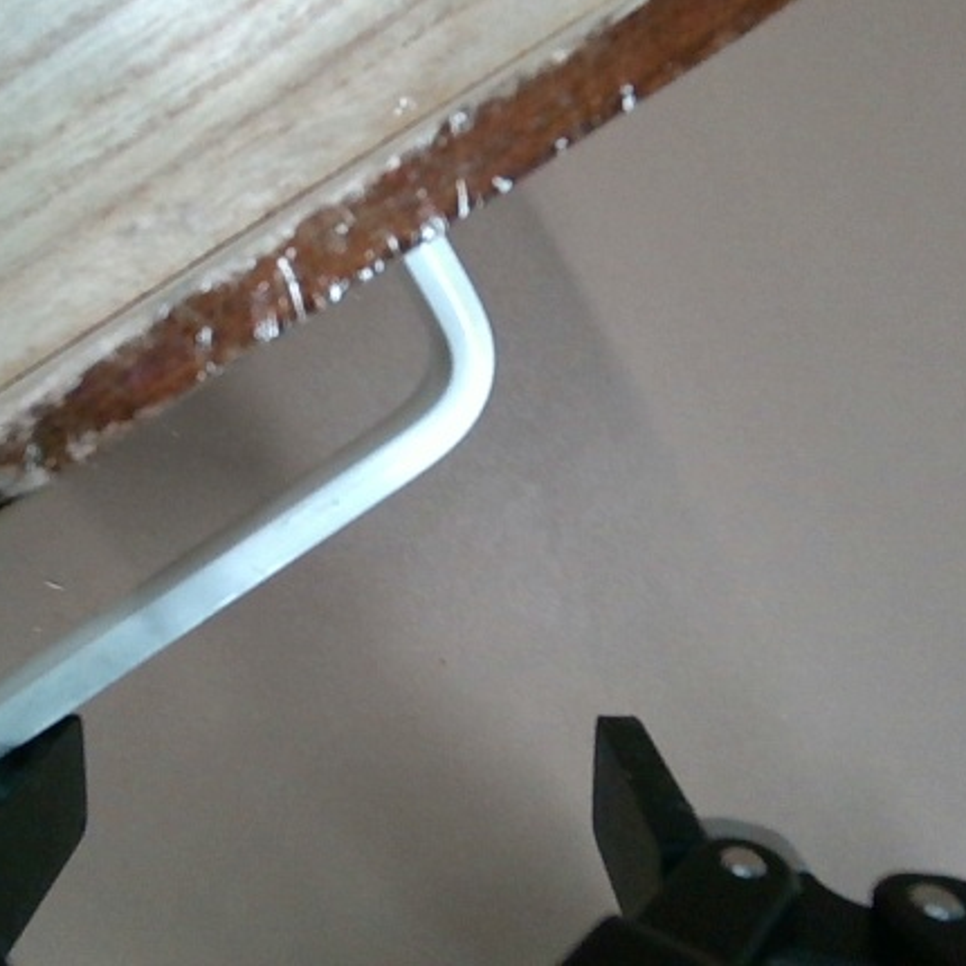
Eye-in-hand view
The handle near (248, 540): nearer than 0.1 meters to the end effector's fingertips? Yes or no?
Yes
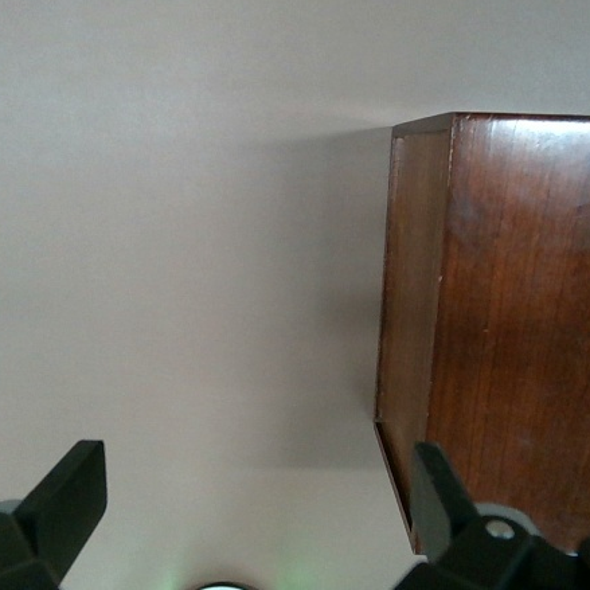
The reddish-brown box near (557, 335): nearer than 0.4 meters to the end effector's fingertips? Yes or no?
Yes
